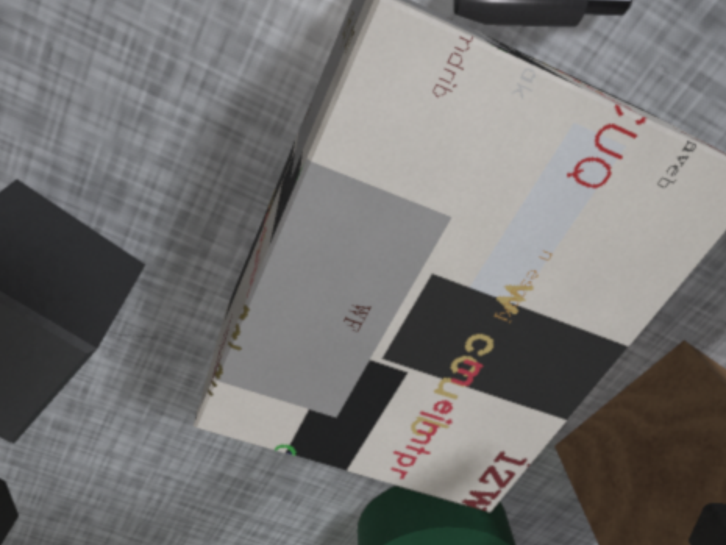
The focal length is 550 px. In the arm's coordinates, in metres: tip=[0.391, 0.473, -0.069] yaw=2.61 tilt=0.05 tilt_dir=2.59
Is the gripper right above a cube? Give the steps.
Cube: pixel (690, 463)
Where the gripper would land: (343, 382)
Gap right in the picture: about 0.094 m
Gap up in the picture: about -0.041 m
Picture right, in the arm's axes = (cos(yaw), sin(yaw)) = (cos(2.61), sin(2.61)) = (-0.862, 0.507)
Picture up, in the arm's axes = (-sin(yaw), cos(yaw)) = (-0.507, -0.862)
Move = gap right * picture right + gap up * picture up = 0.094 * (-0.862, 0.507) + (-0.041) * (-0.507, -0.862) = (-0.060, 0.083) m
Target = tip + move = (0.391, 0.473) + (-0.060, 0.083) = (0.331, 0.556) m
Length of the move = sqrt((-0.060)^2 + 0.083^2) = 0.102 m
Lined up (within 0.02 m)? 0.102 >= 0.02, so no
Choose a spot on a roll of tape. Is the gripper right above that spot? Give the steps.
Roll of tape: pixel (428, 528)
Where the gripper would land: (343, 382)
Gap right in the picture: about 0.030 m
Gap up in the picture: about -0.086 m
Picture right, in the arm's axes = (cos(yaw), sin(yaw)) = (cos(2.61), sin(2.61)) = (-0.862, 0.507)
Picture up, in the arm's axes = (-sin(yaw), cos(yaw)) = (-0.507, -0.862)
Move = gap right * picture right + gap up * picture up = 0.030 * (-0.862, 0.507) + (-0.086) * (-0.507, -0.862) = (0.018, 0.089) m
Target = tip + move = (0.391, 0.473) + (0.018, 0.089) = (0.409, 0.562) m
Length of the move = sqrt(0.018^2 + 0.089^2) = 0.091 m
Lined up (within 0.02 m)? 0.091 >= 0.02, so no
